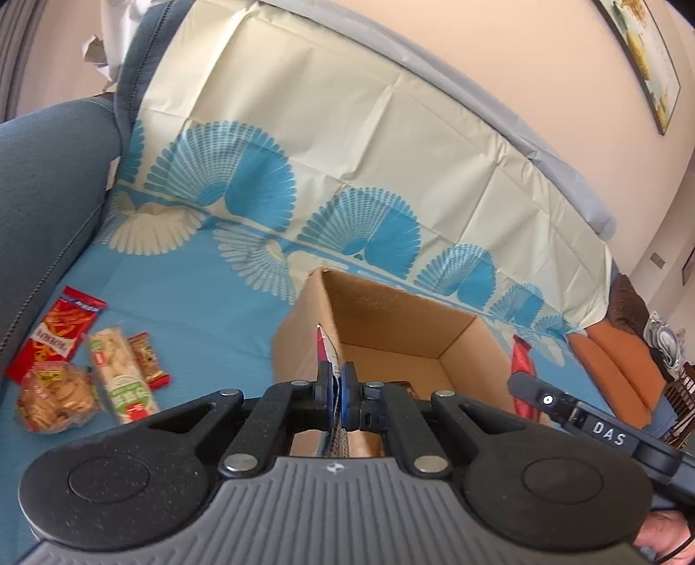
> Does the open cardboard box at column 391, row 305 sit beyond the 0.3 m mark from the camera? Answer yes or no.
Yes
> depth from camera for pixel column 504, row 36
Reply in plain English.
Close to 0.584 m.
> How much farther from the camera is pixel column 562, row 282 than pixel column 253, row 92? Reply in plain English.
Pixel column 562, row 282 sits 0.484 m further back.
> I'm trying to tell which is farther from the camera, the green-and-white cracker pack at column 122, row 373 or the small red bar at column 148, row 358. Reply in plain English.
It's the small red bar.
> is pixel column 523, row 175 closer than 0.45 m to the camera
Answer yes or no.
No
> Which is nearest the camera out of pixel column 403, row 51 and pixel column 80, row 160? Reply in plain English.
Pixel column 80, row 160 is closest.
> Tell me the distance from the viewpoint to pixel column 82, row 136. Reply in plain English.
Roughly 0.287 m.
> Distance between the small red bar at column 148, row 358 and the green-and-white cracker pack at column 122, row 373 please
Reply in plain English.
It comes to 0.043 m.
